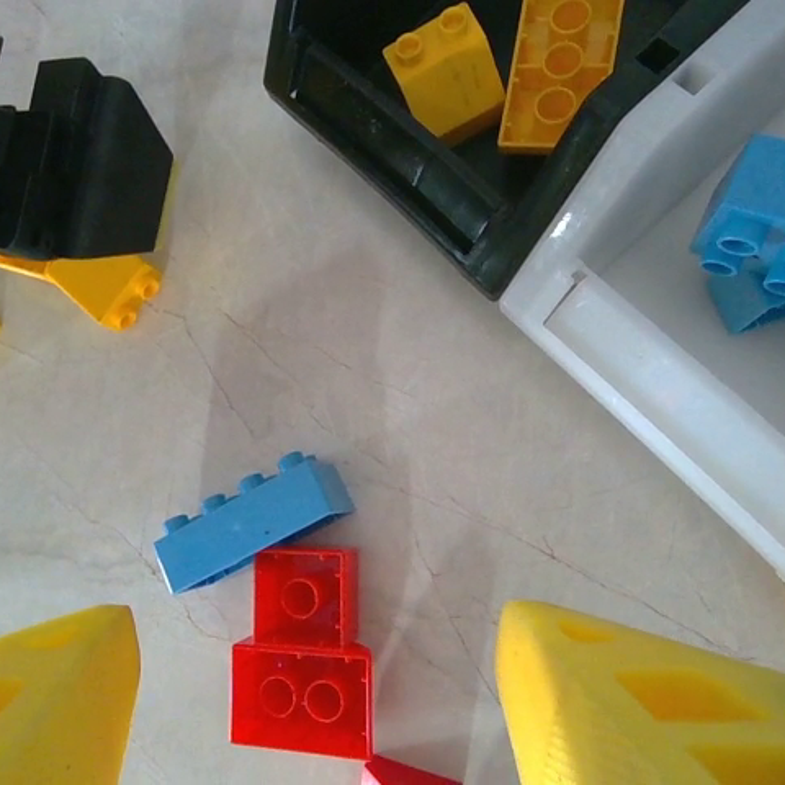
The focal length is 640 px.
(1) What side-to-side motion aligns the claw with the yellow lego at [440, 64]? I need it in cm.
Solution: Best guess: 4.4 centimeters to the right.
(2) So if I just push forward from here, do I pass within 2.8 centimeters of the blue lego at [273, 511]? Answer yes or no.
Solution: No.
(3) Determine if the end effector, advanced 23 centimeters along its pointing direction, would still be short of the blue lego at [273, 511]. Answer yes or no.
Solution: No.
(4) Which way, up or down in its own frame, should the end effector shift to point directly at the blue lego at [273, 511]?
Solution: The gripper should go down.
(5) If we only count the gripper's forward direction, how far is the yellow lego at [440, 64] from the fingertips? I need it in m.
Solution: 0.176 meters ahead.
